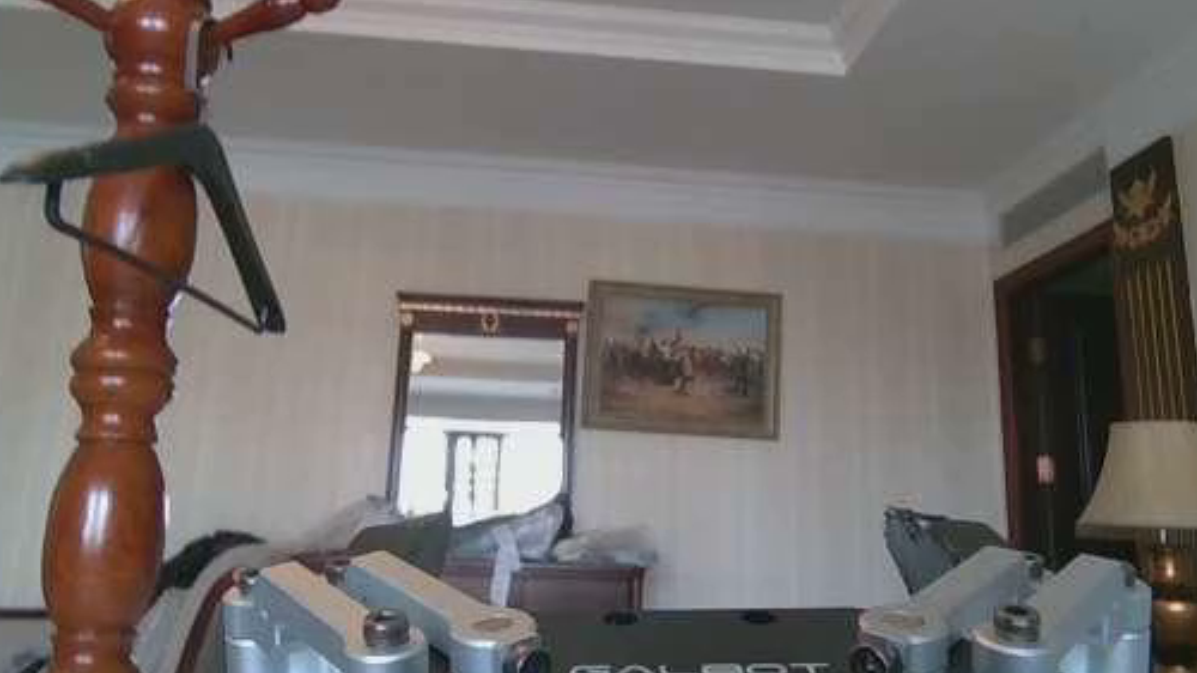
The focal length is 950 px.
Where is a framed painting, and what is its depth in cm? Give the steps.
Location: (681, 360)
Edge pixels: (587, 354), (778, 365)
Span in the image = sqrt((778 - 587)^2 + (365 - 354)^2) = 191 px
True span: about 80.1 cm
Distance = focal length * true span / span in the image = 950 * 80.1 / 191 = 398.4 cm
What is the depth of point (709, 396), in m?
3.891
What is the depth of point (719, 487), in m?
3.816
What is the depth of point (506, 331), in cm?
381.7
